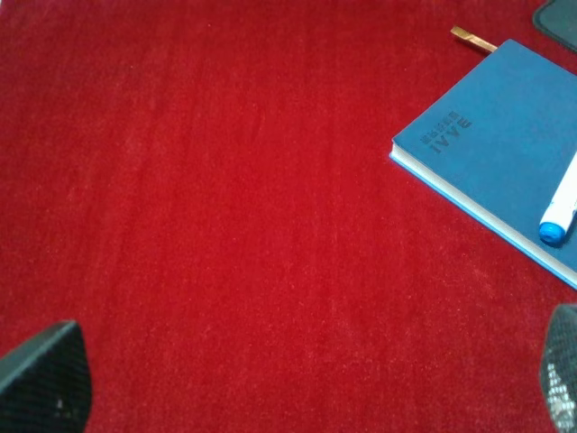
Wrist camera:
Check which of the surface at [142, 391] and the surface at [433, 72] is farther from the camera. The surface at [433, 72].
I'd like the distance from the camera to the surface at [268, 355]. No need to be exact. 34 centimetres.
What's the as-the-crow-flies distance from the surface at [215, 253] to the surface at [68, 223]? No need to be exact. 11 centimetres.
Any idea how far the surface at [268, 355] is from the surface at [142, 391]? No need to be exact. 23 centimetres.
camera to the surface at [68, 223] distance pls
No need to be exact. 40 centimetres.
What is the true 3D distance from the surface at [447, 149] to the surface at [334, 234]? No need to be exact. 10 centimetres.
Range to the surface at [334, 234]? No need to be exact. 38 centimetres.
